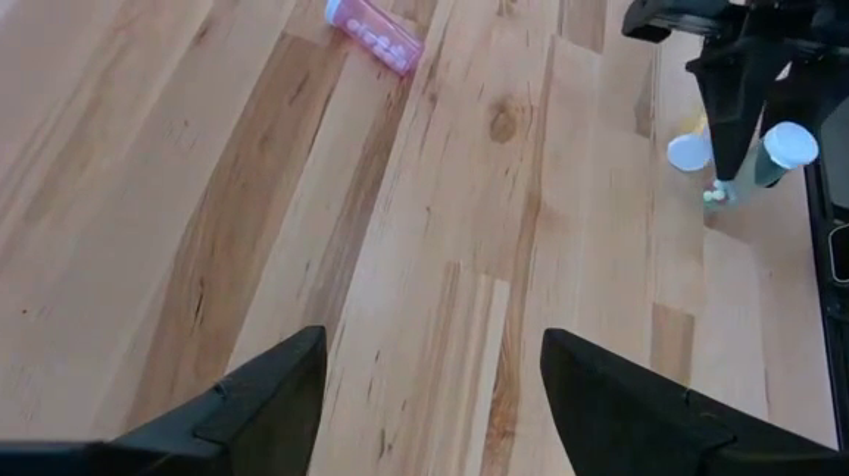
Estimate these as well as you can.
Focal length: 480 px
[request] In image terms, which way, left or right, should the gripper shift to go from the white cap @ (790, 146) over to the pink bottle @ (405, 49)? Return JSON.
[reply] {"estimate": "left"}
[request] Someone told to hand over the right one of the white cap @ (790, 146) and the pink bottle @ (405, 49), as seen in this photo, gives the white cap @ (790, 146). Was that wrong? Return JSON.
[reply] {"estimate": "no"}
